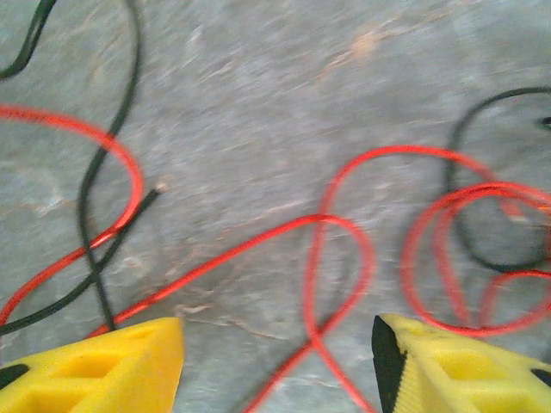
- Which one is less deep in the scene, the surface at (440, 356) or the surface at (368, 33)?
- The surface at (440, 356) is the nearer one.
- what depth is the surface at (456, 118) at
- About 17.5 cm.
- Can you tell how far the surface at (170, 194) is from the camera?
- I'd estimate 14.2 cm.
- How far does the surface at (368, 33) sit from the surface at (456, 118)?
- roughly 6.3 cm
